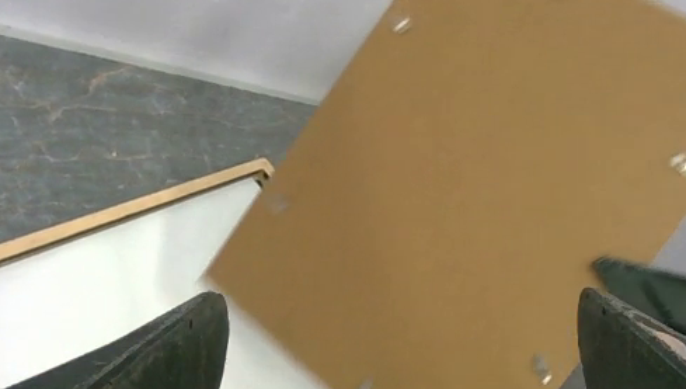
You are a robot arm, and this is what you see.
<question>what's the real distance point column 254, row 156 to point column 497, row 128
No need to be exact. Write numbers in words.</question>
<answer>forty centimetres</answer>
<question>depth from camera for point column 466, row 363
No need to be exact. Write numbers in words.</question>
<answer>forty-five centimetres</answer>
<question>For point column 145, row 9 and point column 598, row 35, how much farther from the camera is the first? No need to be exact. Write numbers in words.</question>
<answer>thirty-two centimetres</answer>
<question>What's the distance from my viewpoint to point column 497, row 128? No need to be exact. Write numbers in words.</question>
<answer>forty-eight centimetres</answer>
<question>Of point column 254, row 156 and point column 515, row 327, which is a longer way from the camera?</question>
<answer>point column 254, row 156</answer>
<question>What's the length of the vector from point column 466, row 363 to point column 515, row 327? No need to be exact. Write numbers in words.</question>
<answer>five centimetres</answer>
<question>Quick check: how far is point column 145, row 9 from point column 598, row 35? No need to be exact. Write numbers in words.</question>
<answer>fifty-five centimetres</answer>
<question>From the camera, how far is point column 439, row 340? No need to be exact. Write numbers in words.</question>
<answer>forty-six centimetres</answer>
